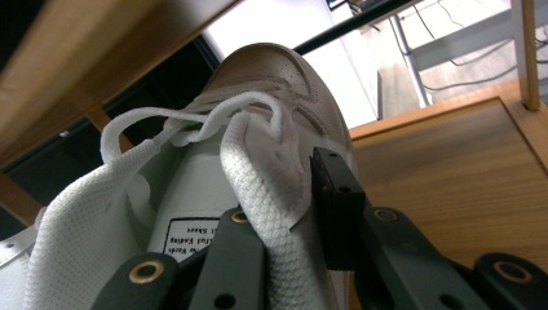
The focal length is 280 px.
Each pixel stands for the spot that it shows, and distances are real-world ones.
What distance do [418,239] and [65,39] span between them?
0.325ft

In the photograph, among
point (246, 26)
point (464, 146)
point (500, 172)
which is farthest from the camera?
point (246, 26)

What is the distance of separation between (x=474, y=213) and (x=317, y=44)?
1008 millimetres

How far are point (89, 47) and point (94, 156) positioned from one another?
133.2cm

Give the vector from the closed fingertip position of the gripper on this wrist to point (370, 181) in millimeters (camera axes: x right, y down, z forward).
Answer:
(76, 17, 133)

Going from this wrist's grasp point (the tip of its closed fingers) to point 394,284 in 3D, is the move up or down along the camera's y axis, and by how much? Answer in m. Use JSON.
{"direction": "down", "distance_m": 0.019}

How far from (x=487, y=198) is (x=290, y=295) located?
0.173 meters

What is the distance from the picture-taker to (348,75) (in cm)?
177.4

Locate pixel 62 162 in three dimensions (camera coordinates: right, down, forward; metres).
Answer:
(-0.828, 0.030, 1.095)

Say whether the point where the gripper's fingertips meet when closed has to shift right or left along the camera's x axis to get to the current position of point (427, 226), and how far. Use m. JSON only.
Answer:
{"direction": "right", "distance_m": 0.092}

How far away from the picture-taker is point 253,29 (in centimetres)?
146.3

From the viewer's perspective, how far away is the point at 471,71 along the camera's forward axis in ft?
5.860

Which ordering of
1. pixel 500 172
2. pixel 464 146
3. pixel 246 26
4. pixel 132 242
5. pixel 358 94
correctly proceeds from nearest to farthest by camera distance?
pixel 132 242
pixel 500 172
pixel 464 146
pixel 246 26
pixel 358 94

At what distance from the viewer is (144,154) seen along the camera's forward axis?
112mm

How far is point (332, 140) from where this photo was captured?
0.525ft

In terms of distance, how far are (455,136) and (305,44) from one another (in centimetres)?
95.0

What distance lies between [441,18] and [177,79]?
160.3cm

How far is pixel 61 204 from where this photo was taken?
0.080 meters

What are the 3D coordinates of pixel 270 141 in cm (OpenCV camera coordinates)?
(-0.1, -0.4, 9.5)

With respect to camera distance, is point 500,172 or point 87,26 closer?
point 87,26

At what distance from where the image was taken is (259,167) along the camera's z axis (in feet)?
0.258

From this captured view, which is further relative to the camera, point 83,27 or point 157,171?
point 157,171

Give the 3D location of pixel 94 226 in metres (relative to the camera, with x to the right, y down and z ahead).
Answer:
(-0.055, 0.022, 0.086)

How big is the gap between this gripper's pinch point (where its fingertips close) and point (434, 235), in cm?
12.1

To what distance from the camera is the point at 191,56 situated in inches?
58.04

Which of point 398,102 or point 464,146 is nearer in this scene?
point 464,146

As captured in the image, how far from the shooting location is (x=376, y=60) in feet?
8.868
